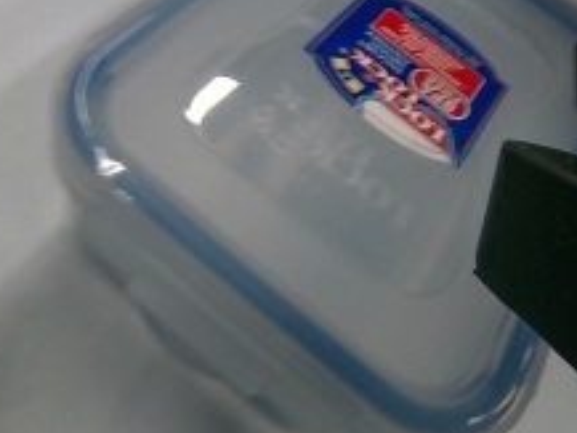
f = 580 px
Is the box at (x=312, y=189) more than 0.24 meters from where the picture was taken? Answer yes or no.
No
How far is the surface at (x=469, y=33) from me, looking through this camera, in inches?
Roughly 5.4 inches from the viewpoint.
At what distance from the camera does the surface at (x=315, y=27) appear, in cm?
Depth: 12.0 centimeters.
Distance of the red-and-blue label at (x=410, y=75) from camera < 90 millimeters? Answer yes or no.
No
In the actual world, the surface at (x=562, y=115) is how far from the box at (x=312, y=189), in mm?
approx 67 millimeters
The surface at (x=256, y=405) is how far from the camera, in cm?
About 13.3 centimeters from the camera.
